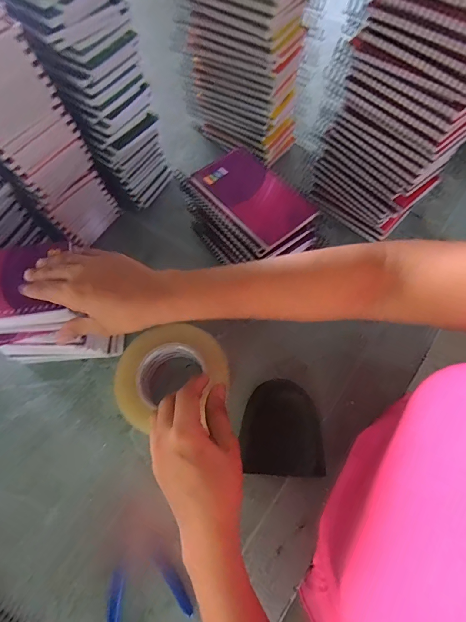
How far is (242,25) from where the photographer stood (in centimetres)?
42.9

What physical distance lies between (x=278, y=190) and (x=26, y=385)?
1.314ft

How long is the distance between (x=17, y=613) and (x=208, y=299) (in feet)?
1.247

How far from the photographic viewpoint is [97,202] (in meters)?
0.501

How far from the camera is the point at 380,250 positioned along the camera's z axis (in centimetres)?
29.3

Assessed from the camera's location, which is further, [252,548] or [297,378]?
[297,378]

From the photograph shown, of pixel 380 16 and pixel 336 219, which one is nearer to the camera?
pixel 380 16

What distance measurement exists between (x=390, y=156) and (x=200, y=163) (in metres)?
0.333

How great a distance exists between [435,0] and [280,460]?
0.462m

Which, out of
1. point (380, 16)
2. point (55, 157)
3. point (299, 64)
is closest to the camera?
point (380, 16)

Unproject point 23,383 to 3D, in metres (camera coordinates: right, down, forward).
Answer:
(-0.273, 0.095, 0.447)

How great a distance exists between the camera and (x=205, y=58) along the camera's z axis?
49.1cm

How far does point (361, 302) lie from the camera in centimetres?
29.8

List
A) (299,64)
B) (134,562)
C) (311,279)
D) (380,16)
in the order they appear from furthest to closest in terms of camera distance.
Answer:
(299,64), (134,562), (380,16), (311,279)

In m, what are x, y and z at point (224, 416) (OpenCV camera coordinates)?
(-0.008, 0.089, 0.290)

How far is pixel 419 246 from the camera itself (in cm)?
28.4

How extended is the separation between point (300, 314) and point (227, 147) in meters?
0.419

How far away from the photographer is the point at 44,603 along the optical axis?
0.355 metres

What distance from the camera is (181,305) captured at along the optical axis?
29.8 centimetres

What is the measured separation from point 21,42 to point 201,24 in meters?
0.250

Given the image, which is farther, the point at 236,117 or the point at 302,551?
the point at 236,117

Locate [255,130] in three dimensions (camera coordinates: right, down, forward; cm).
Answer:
(3.6, -28.6, 54.4)

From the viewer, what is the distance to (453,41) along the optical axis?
12.00 inches
